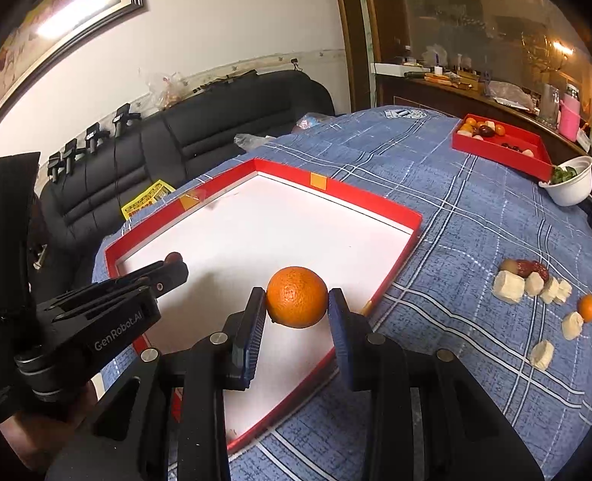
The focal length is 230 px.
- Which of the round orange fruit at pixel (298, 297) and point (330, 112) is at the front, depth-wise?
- the round orange fruit at pixel (298, 297)
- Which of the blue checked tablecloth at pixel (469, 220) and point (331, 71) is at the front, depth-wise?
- the blue checked tablecloth at pixel (469, 220)
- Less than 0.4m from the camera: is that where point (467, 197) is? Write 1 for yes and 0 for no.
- 1
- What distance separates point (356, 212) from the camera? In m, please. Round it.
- approximately 0.26m
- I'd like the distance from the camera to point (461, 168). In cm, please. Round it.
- approximately 31cm
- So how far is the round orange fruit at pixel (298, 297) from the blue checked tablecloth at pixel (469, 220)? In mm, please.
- approximately 246mm
